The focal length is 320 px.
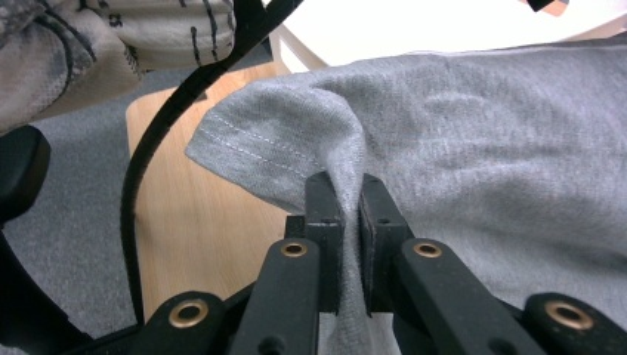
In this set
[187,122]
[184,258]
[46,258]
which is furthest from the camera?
[46,258]

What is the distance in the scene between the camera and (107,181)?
1.11 m

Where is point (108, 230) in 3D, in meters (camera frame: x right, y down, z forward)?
(-0.631, 0.164, 0.987)

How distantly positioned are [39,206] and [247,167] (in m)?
1.31

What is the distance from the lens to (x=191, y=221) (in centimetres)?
24.8

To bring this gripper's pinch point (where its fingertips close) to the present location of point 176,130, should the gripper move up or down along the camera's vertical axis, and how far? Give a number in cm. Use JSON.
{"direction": "up", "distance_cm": 5.2}

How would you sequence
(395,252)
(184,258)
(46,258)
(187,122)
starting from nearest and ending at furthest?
(395,252) < (184,258) < (187,122) < (46,258)

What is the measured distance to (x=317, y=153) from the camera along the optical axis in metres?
0.10

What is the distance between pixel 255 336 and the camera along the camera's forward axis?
0.05 metres

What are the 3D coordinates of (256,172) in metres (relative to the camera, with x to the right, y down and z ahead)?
(-0.018, -0.001, 0.103)

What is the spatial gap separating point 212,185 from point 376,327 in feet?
0.71

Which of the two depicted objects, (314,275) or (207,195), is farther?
(207,195)

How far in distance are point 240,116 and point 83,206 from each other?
3.927 feet

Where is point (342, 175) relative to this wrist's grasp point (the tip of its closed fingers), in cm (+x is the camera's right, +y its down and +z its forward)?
(-0.1, -0.7, -2.4)

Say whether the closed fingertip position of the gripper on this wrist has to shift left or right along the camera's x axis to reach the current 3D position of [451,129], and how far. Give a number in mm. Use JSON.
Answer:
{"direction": "right", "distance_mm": 42}

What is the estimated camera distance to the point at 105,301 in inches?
33.31

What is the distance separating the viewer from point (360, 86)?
111 mm

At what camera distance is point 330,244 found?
0.249 ft

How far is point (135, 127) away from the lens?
0.32 meters

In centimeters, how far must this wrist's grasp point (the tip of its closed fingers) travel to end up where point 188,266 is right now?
15.7

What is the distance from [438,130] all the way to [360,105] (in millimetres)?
31

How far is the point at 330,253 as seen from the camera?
0.08 metres

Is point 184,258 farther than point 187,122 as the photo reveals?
No

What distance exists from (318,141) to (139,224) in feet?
0.68

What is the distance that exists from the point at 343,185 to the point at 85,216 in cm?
119.9

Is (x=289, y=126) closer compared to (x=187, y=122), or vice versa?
(x=289, y=126)

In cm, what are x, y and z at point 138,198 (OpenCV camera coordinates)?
(-14.4, 1.8, 26.5)
